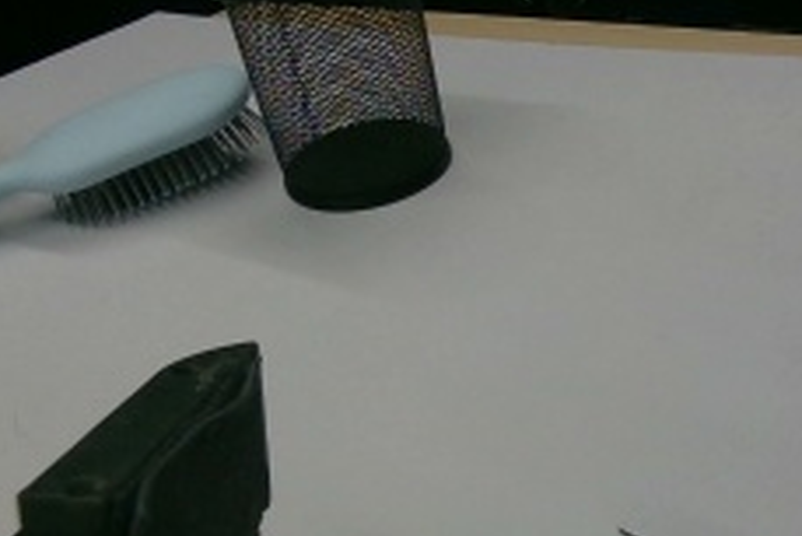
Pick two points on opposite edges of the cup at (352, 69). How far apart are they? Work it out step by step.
Physical size ≈ 7.6 cm
Endpoints: (252, 87), (428, 56)
Size in pixels = √((428 − 252)² + (87 − 56)²) = 179 px
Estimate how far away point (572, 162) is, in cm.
35.1
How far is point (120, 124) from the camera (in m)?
0.35
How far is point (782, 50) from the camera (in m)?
0.46
